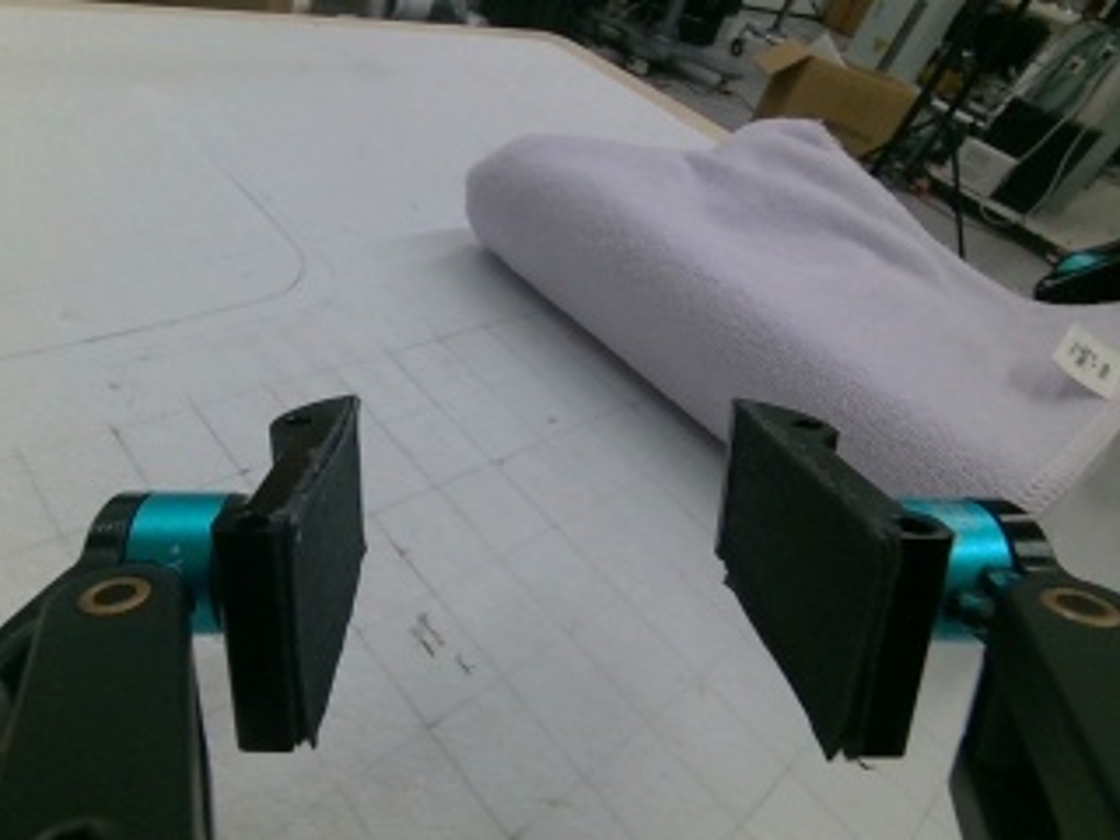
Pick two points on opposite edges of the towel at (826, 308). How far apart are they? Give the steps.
True span ≈ 19.1 cm
Opposite edges: (501, 149), (1105, 445)
Span in the image = √((1105 − 501)² + (445 − 149)²) = 673 px
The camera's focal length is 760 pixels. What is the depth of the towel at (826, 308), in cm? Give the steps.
Distance = focal length × true span ÷ span in the image = 760 × 19.1 ÷ 673 = 21.6 cm
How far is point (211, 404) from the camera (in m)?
0.186
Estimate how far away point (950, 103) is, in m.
2.673
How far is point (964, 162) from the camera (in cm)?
277.4
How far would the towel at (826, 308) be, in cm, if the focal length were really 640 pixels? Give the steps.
Distance = focal length × true span ÷ span in the image = 640 × 19.1 ÷ 673 = 18.2 cm
